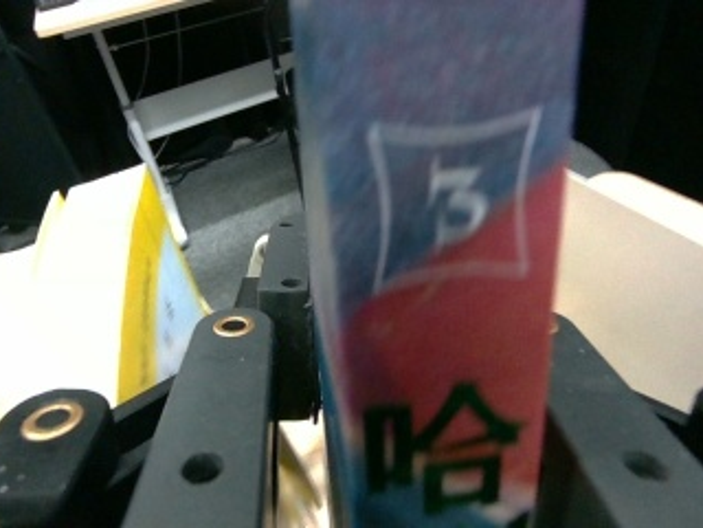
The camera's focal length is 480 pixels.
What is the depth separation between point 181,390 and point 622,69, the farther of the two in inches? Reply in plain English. Relative to the camera, point 622,69 is deeper than point 181,390 by 41.6 in.
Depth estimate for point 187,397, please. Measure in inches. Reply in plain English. The range from the camera to point 187,397 is 2.4 in.
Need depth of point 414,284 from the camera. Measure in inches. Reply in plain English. Along the camera's viewing axis, point 414,284 is 1.8 in out.
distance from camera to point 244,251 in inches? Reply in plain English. The scene depth at point 244,251 is 60.1 in.
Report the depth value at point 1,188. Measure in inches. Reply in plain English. The camera is separated from point 1,188 by 59.4 in.
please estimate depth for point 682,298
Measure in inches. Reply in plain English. Seen from the camera, point 682,298 lies at a depth of 6.9 in.
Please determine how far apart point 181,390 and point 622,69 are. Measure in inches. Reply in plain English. Point 181,390 and point 622,69 sit about 52.0 in from each other.
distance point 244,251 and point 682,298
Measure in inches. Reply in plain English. Taking depth into account, point 244,251 and point 682,298 are 56.2 in apart.
